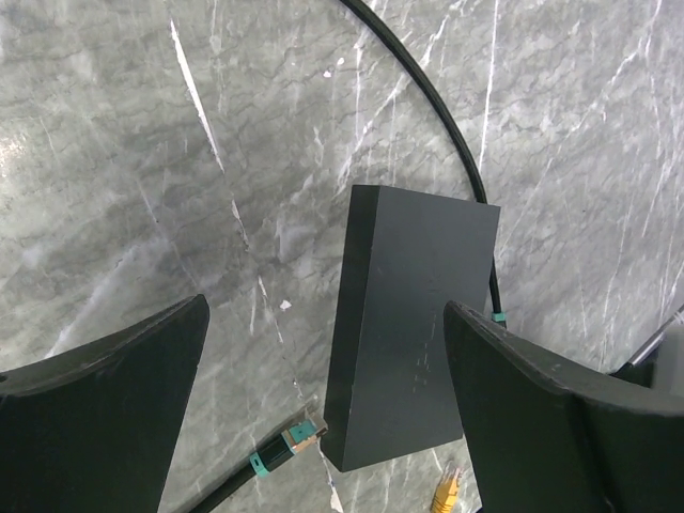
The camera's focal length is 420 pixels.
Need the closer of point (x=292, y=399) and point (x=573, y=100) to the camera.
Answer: Point (x=292, y=399)
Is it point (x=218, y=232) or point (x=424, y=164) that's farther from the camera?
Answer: Point (x=424, y=164)
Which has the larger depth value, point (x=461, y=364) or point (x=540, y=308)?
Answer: Point (x=540, y=308)
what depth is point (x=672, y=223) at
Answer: About 47.9 cm
